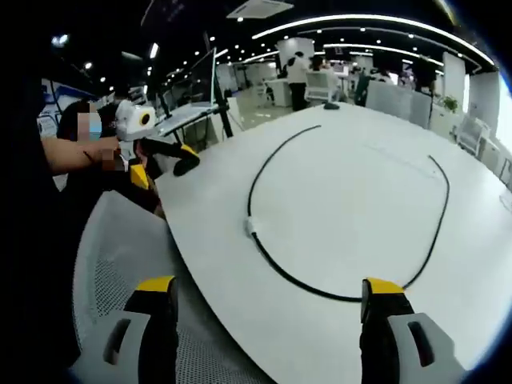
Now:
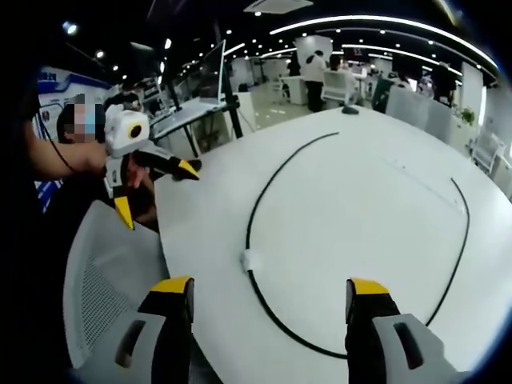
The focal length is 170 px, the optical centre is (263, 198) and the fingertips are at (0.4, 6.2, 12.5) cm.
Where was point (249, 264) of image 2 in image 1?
[253, 227]
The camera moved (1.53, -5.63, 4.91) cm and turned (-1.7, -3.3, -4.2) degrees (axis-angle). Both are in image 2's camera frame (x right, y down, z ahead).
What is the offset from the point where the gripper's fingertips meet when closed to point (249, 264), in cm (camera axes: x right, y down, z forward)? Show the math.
In image 1: (253, 227)
Lens distortion: small
Corrected for the turn = (253, 227) rotated by (1.7, 3.3, 4.2) degrees = (261, 221)
Disparity in y = 221 − 264 = -43 px
Pixels from centre = 221 − 198 = 23 px
Depth = (focal length × move down − pixels from centre × move ahead) / disparity = (170 × (-5.63) − 23 × 4.91) / (-43) = (-957.1 − 112.93) / (-43) = -1070.03 / (-43) = 24.9 cm
Right of the camera ≈ -2.1 cm
Down from the camera ≈ 10.2 cm
Offset = (right, down, depth) − fingertips = (-2.1, 10.2, 24.9) − (0.4, 6.2, 12.5) = (-2.5, 4.0, 12.4) cm
Is that point where the fingertips would close? no
